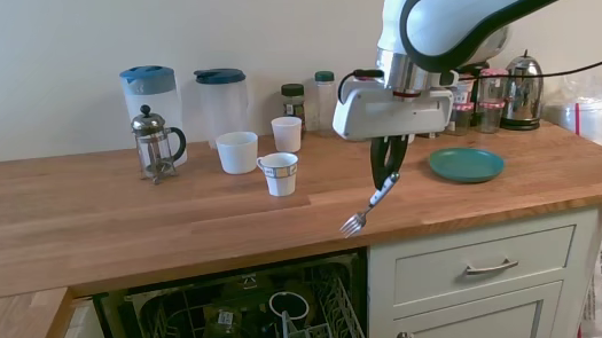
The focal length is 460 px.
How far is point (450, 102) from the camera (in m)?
0.705
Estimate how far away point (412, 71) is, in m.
0.618
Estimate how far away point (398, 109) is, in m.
0.668
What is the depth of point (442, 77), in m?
0.660
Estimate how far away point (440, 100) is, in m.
0.700
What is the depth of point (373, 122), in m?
0.650
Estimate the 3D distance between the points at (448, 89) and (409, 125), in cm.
8.0
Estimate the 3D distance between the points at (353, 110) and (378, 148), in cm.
9.0
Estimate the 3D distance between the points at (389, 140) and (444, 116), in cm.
10.1
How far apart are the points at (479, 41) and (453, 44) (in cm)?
2.7
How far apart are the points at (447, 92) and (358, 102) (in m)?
0.153
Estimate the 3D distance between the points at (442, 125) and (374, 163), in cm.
12.4
